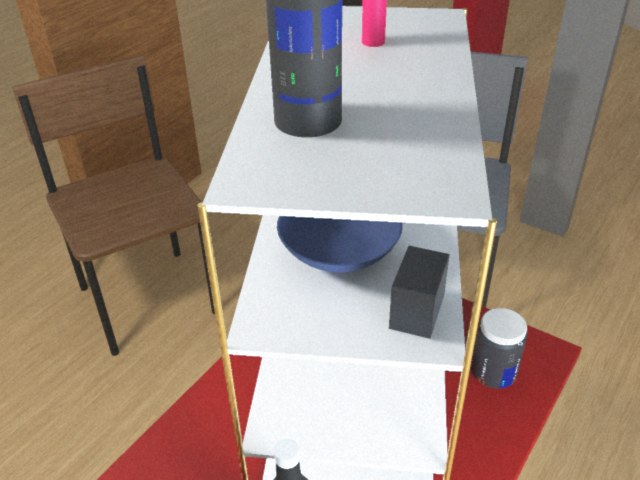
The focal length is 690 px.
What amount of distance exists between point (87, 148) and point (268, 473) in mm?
1845

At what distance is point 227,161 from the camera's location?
2.347 ft

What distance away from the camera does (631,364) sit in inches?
91.63

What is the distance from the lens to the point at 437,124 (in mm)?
766

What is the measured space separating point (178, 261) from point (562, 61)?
162.6 centimetres

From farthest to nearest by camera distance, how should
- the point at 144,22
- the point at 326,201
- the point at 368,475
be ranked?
1. the point at 144,22
2. the point at 368,475
3. the point at 326,201

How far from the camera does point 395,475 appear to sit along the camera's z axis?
111.4 cm

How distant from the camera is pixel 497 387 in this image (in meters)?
1.245

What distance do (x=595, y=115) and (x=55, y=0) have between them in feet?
6.244

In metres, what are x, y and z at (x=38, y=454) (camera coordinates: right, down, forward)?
(-0.852, 0.649, 2.099)

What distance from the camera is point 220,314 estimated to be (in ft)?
2.451

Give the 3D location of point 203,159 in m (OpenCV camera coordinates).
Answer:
(-0.563, -0.389, 3.351)

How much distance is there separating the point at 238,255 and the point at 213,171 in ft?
2.080

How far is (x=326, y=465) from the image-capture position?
1.131 metres

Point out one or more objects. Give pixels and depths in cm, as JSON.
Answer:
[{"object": "bowl", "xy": [338, 241], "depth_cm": 92.6}, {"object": "block", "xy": [418, 291], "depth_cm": 75.6}]

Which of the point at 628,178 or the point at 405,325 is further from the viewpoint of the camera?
the point at 628,178

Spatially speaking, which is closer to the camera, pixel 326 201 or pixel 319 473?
pixel 326 201

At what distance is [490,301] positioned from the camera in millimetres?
2569
